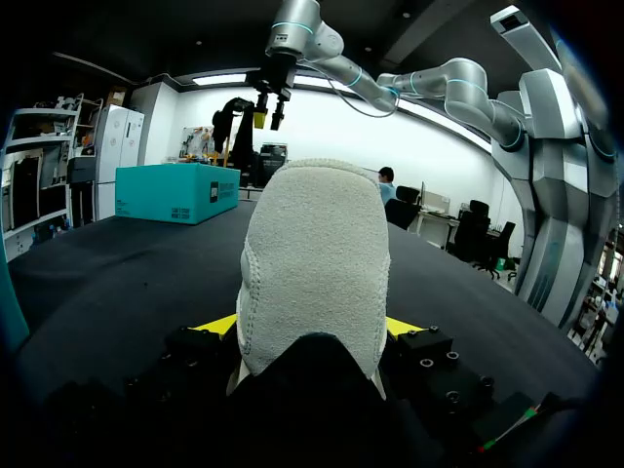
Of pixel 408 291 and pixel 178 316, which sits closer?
pixel 178 316

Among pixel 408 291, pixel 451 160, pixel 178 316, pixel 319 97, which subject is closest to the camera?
pixel 178 316

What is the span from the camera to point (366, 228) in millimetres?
75

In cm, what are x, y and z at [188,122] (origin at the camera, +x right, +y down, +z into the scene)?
(-213.1, -204.6, 272.5)

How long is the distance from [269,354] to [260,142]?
3.285 m

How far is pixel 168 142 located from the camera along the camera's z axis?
2.738 m

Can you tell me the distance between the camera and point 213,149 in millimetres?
2885

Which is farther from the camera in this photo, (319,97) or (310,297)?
(319,97)

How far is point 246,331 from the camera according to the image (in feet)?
0.217

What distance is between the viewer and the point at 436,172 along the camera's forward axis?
3.133m

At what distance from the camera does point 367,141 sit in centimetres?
296.3

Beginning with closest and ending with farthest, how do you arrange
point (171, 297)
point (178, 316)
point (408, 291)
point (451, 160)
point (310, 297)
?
point (310, 297) < point (178, 316) < point (171, 297) < point (408, 291) < point (451, 160)

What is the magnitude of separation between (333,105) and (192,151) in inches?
96.99

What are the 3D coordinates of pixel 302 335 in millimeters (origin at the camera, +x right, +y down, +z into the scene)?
(-2, 31, 61)

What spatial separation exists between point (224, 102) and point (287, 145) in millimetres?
1514

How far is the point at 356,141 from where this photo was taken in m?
2.955

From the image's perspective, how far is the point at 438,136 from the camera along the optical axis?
296.2 cm

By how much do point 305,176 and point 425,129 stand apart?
404.5 cm

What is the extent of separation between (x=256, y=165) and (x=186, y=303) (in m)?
2.702

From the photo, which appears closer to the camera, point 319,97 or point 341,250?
point 341,250

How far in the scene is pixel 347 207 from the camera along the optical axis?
76 millimetres

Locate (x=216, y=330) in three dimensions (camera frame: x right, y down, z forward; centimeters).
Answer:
(-4.2, 4.1, 7.9)

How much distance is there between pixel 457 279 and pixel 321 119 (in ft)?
10.487
